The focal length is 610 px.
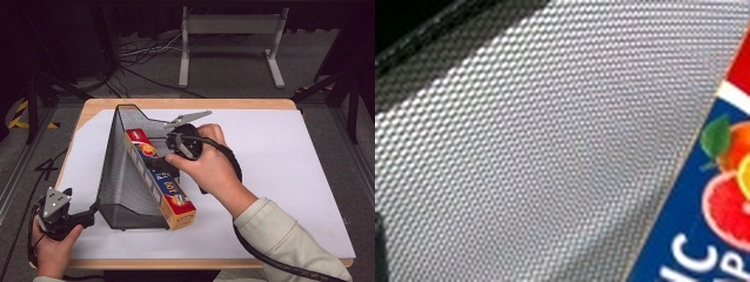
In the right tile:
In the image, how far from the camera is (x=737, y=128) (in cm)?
23.1

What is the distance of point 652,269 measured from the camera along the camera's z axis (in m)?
0.18

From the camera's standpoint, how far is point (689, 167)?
21.5cm

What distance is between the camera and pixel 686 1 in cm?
27.5

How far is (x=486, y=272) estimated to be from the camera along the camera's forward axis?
1.048ft

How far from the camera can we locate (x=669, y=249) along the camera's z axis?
19.0 centimetres

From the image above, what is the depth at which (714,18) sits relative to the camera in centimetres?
29.2

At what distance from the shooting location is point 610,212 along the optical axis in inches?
12.83

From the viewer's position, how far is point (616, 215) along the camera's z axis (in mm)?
324

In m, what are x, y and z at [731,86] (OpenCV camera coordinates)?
(0.067, -0.021, 0.246)
